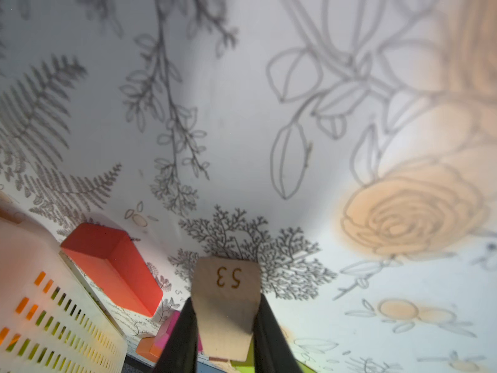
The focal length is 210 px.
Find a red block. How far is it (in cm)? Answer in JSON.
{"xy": [112, 262], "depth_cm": 9.6}
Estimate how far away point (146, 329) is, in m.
0.237
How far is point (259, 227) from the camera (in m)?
0.072
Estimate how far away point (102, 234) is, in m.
0.103
